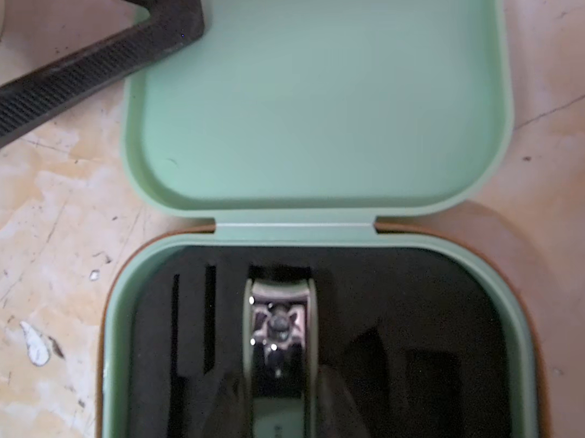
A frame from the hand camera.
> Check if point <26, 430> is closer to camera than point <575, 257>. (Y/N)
N
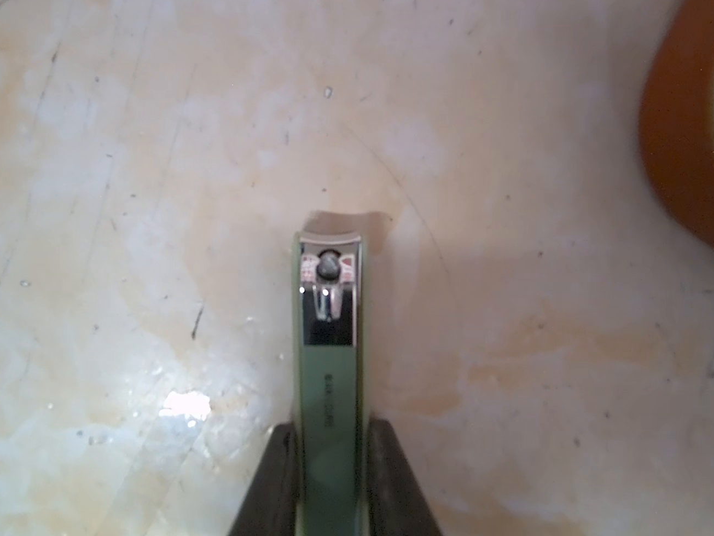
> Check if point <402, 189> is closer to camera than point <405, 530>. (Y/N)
N
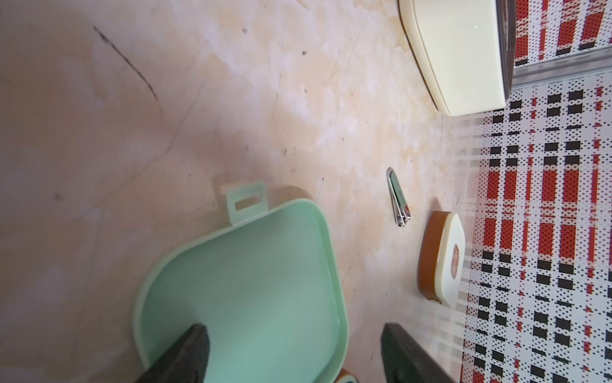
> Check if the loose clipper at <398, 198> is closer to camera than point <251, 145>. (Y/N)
N
